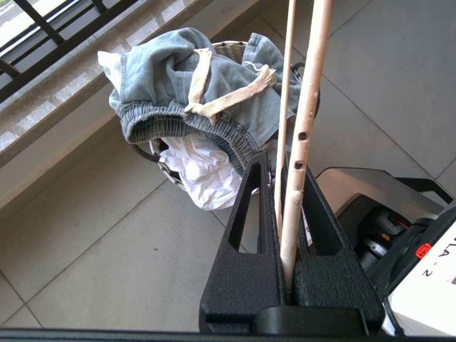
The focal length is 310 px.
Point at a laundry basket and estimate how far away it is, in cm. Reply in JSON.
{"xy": [230, 48], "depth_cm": 73.1}
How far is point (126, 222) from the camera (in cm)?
99.4
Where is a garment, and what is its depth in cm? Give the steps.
Pixel: (194, 157)
Endpoints: (183, 183), (222, 151)
Size in pixels = √((222 - 183)² + (183 - 151)²) = 50 px
Actual size ≈ 11.0 cm
Distance from the camera = focal length × actual size / size in pixels = 310 × 11.0 / 50 = 68.2 cm
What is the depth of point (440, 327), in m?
0.263
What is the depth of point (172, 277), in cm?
96.4
